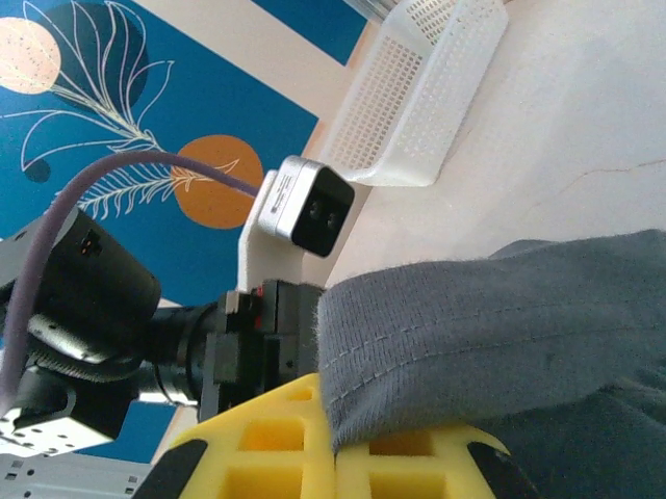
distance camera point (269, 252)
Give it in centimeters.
It's roughly 21.2 cm from the lens.
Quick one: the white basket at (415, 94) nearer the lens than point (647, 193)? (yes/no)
no
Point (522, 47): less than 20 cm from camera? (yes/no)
no
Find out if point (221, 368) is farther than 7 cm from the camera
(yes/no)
yes
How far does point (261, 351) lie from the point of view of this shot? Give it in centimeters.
Point (261, 351) sits about 16.7 cm away.
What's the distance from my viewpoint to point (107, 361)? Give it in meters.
Roughly 0.200 m.
